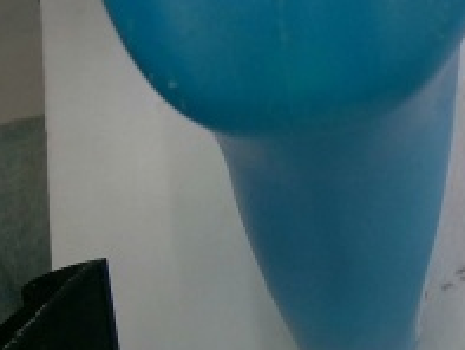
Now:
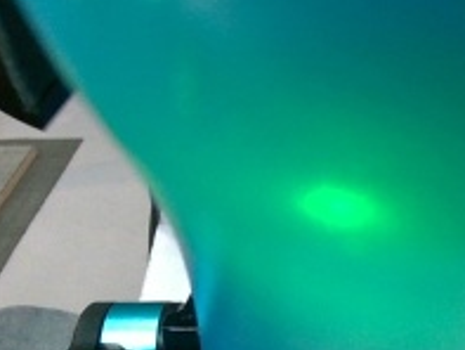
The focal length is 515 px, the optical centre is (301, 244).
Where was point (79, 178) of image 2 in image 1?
out of view
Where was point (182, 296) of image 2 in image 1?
[84, 46]
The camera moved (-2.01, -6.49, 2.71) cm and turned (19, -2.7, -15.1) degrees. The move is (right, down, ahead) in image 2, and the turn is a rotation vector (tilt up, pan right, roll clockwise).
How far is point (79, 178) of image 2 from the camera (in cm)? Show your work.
Match in image 1: out of view, so can't triangulate
Estimated depth ≈ 144.3 cm
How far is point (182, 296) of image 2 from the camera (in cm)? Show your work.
Match in image 1: (84, 46)
Lens distortion: small
Without the rotation = (84, 46) rotated by (-19, 2.7, 15.1) degrees = (160, 185)
Shift in y = 185 − 296 = -111 px
Pixels from centre = 185 − 244 = -59 px
Depth = (focal length × move down − pixels from centre × move ahead) / shift = (515 × (-6.49) − (-59) × 2.71) / (-111) = (-3342.35 − (-159.89)) / (-111) = -3182.46 / (-111) = 28.7 cm
